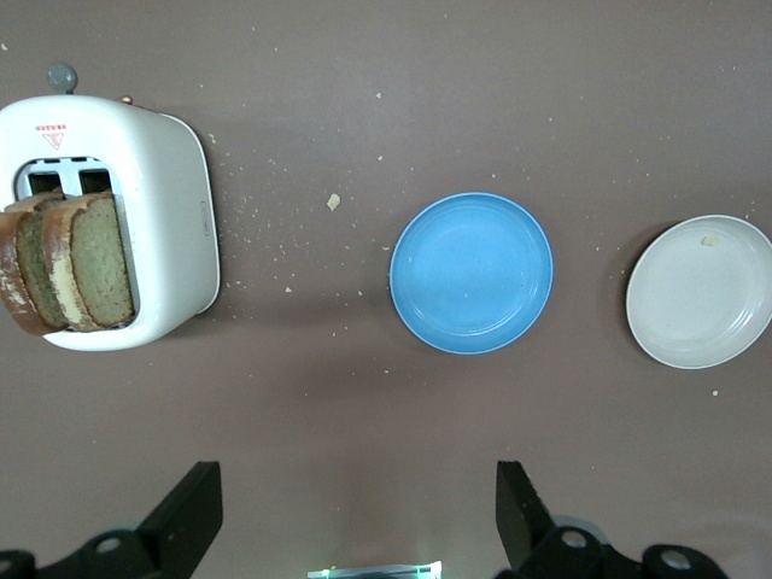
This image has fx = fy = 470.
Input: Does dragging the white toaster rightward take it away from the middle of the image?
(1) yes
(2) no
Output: 2
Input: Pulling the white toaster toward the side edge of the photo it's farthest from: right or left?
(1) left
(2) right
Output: 2
